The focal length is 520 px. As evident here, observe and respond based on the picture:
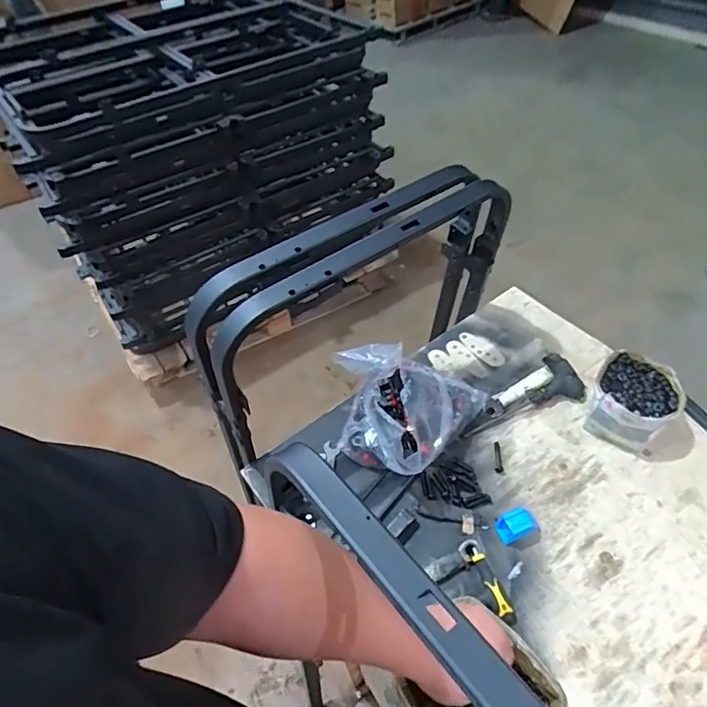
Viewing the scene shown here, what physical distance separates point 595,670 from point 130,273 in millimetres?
1463

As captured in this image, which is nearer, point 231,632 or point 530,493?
point 231,632

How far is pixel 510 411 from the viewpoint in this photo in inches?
31.90

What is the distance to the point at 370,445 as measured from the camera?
2.438ft

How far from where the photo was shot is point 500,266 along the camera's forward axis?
2.13 metres

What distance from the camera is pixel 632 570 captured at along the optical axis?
0.66 meters

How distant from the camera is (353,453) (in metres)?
0.77

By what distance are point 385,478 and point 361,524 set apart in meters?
0.36

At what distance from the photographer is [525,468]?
75.2cm

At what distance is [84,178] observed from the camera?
1.35 meters

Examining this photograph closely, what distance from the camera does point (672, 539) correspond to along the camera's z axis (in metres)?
0.68

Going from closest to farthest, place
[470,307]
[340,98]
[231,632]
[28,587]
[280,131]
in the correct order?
1. [28,587]
2. [231,632]
3. [470,307]
4. [280,131]
5. [340,98]

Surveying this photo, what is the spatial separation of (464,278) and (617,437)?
36.0cm

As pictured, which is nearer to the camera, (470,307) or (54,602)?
(54,602)

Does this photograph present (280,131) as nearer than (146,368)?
Yes

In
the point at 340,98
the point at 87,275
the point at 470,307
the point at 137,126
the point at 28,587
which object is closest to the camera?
the point at 28,587

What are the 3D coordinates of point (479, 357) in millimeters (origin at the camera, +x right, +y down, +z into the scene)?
(214, 6, 888)

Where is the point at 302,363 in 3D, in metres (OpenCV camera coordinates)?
(-0.179, 0.034, 1.825)

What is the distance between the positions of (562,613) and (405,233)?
1.635ft

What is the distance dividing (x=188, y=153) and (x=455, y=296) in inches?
33.85

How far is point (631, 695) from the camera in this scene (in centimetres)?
57.2

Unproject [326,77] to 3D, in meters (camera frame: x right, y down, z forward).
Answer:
(-0.081, -0.825, 1.562)

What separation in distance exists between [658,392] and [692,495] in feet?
0.48
